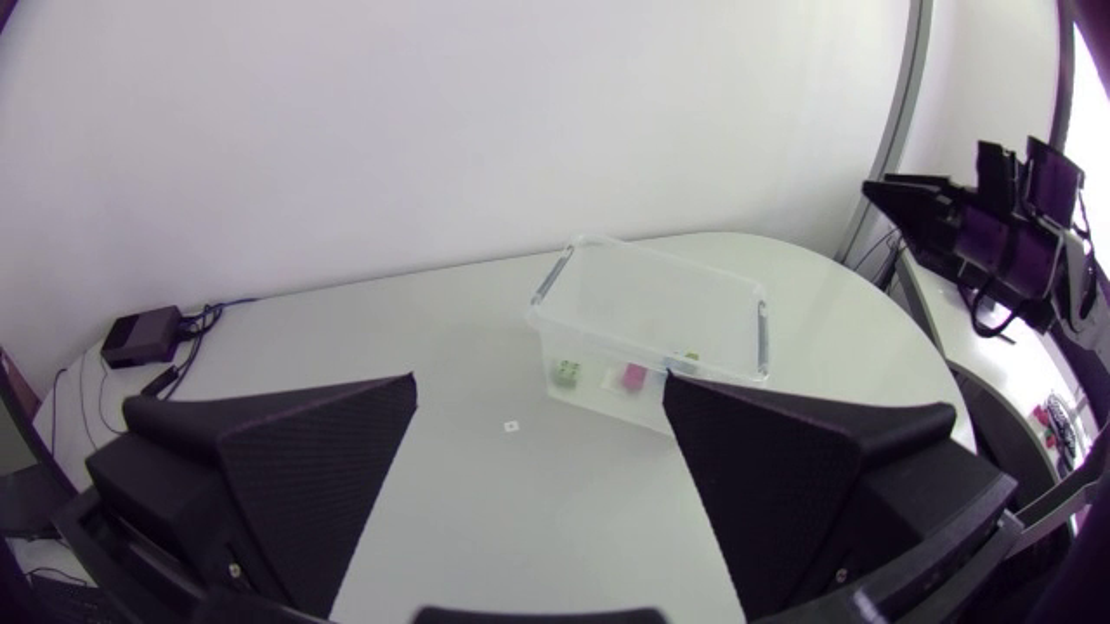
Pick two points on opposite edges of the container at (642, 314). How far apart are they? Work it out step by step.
Real size ≈ 23.3 cm
Edge pixels: (625, 419), (675, 256)
Apparent size = √((675 − 625)² + (419 − 256)²) = 170 px
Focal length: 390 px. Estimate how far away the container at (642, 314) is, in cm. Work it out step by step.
Distance = focal length × real size ÷ apparent size = 390 × 23.3 ÷ 170 = 53.5 cm
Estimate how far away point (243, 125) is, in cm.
48.4
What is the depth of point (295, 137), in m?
0.537
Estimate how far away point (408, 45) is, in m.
0.510
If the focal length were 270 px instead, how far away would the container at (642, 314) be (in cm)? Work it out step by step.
Distance = focal length × real size ÷ apparent size = 270 × 23.3 ÷ 170 = 37.0 cm
